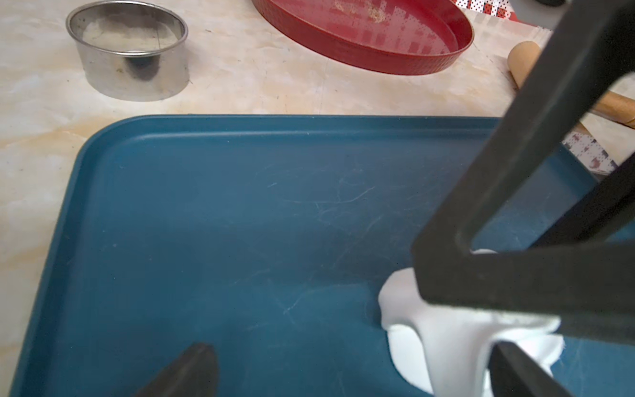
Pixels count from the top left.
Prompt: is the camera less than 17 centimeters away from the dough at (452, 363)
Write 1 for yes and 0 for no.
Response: 1

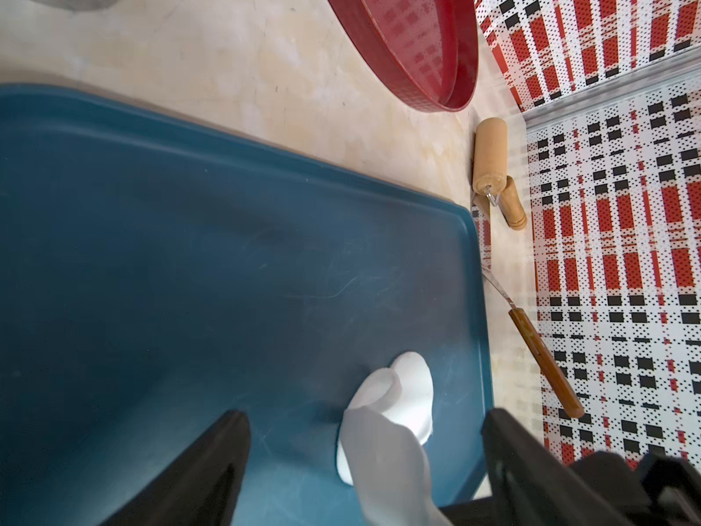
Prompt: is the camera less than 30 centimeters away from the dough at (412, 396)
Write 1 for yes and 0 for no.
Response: 1

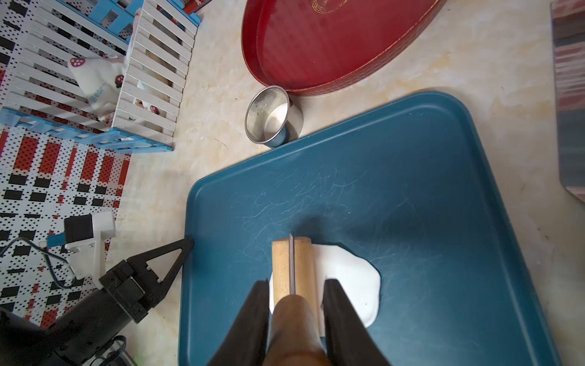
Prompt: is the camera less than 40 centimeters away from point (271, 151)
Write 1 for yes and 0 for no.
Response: 1

